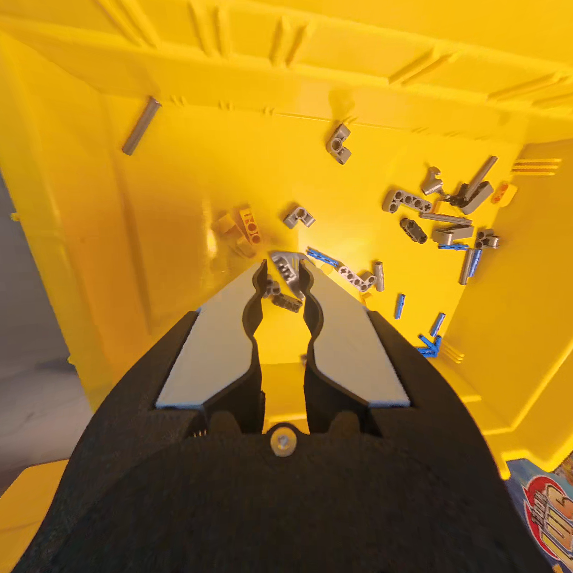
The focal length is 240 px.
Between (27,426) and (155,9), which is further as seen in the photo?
(27,426)

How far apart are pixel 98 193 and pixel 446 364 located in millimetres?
295

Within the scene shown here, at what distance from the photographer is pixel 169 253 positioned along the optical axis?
0.513ft

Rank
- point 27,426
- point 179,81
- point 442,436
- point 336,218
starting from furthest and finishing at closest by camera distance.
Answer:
1. point 27,426
2. point 336,218
3. point 179,81
4. point 442,436

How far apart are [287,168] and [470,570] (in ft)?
0.530

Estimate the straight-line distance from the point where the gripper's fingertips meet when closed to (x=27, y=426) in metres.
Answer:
0.259

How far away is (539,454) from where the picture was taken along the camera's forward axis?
16.1cm

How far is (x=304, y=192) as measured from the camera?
0.504ft

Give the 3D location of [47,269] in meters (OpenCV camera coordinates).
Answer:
(-0.106, -0.008, 0.106)

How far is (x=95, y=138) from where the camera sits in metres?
0.116

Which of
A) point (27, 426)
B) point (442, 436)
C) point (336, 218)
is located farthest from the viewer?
point (27, 426)

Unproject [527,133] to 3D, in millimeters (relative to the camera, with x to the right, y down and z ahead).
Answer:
(140, -89, 140)

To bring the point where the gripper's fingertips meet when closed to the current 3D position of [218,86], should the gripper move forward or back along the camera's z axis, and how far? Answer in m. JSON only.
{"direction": "back", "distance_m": 0.047}

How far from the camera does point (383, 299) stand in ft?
0.654

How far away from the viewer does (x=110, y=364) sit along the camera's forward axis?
5.19 inches

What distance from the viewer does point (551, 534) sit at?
0.611ft

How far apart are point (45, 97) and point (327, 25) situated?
4.10 inches

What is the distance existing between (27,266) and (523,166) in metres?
0.332

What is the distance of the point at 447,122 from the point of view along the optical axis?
5.08 inches

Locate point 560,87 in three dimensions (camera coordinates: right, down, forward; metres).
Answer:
(0.103, -0.075, 0.090)

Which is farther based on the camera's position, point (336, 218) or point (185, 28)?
point (336, 218)

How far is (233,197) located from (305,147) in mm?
52

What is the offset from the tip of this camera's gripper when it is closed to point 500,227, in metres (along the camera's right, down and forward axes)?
(0.162, -0.030, 0.029)

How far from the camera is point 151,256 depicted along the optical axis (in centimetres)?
15.5

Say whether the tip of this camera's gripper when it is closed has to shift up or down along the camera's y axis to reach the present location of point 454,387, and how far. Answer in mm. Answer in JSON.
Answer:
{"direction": "down", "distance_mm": 101}

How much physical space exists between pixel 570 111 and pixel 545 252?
0.273ft

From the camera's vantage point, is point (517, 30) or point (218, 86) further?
point (218, 86)
